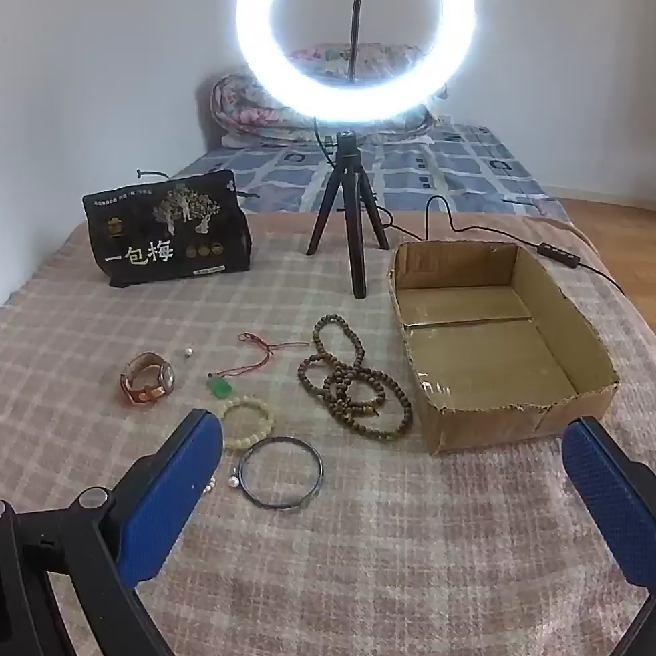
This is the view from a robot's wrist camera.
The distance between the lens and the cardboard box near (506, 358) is 40.7 cm.
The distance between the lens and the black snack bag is 50.5 cm.
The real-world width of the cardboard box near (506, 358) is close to 18.4 cm.
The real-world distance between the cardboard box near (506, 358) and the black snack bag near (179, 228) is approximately 44.5 cm.
